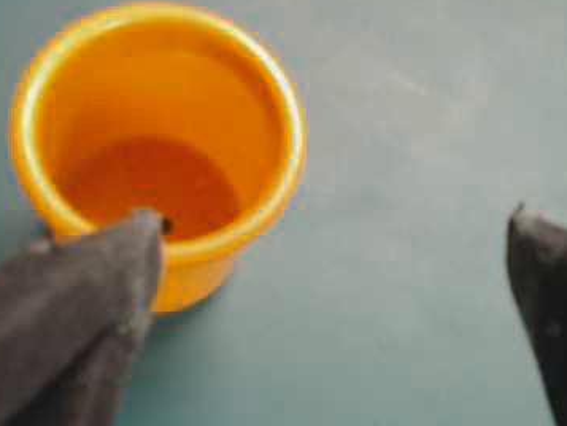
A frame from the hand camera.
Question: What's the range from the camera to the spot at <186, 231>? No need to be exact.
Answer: Roughly 26 centimeters.

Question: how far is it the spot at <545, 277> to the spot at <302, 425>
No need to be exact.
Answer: Roughly 12 centimeters.

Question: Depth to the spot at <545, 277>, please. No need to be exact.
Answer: Roughly 14 centimeters.

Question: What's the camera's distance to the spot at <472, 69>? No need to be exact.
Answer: Roughly 30 centimeters.

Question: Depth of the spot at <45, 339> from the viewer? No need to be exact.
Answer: Roughly 12 centimeters.

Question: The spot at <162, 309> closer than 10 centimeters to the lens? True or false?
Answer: False.

